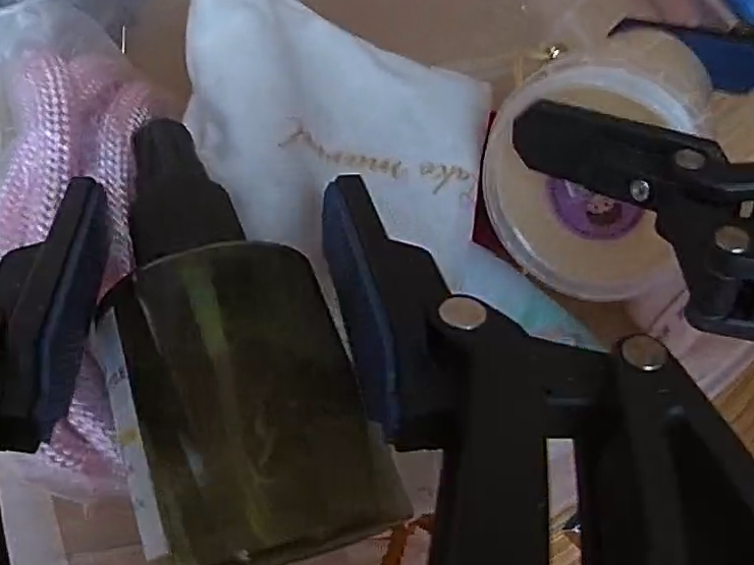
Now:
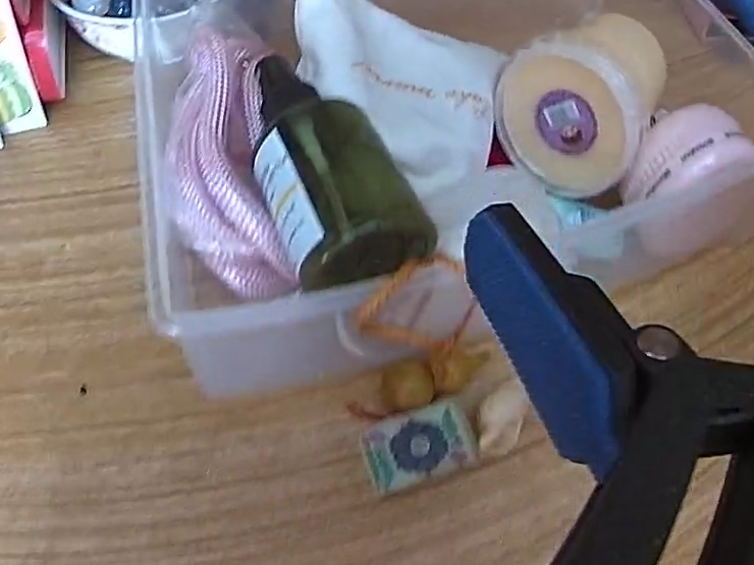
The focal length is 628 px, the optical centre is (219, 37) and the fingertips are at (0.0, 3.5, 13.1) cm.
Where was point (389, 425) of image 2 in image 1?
out of view
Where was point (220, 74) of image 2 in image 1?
[58, 139]
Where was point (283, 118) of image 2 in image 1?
[168, 265]
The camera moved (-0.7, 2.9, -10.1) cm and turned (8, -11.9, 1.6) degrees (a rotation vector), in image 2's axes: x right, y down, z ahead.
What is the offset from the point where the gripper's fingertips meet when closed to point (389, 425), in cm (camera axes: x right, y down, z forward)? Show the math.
Match in image 1: out of view, so can't triangulate
Estimated depth ≈ 16.8 cm
Right of the camera ≈ 5.5 cm
Down from the camera ≈ 12.5 cm
Offset = (right, down, depth) - fingertips = (5.5, 12.5, 16.8) - (0.0, 3.5, 13.1) = (5.5, 9.0, 3.7) cm
If I closed now, would that point be between the fingertips? no
